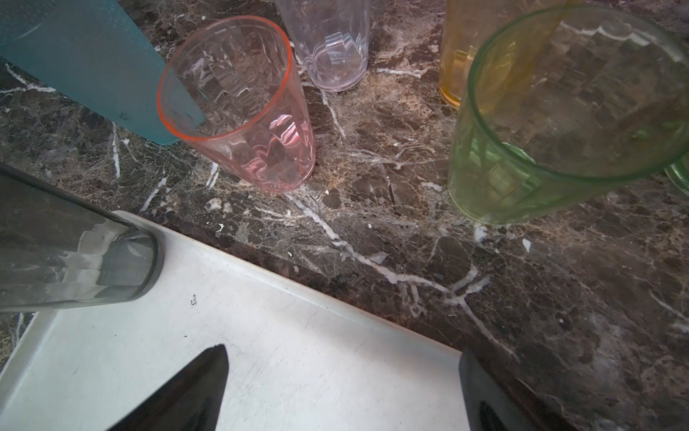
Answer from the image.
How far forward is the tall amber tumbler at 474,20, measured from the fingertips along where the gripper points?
That'd be 11.6 cm.
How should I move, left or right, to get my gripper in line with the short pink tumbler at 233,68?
My answer: left.
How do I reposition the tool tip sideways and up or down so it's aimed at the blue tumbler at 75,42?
17.0 cm left and 11.5 cm up should do it.
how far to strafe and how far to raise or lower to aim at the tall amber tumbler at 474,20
Shift it 8.1 cm right and 12.3 cm up.
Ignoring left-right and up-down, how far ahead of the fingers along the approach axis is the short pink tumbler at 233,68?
Roughly 13.7 cm ahead of the tips.
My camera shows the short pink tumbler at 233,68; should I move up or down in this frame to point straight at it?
Should be up.
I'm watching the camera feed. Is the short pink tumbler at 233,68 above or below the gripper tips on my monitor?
The short pink tumbler at 233,68 appears above the gripper tips in the shot.
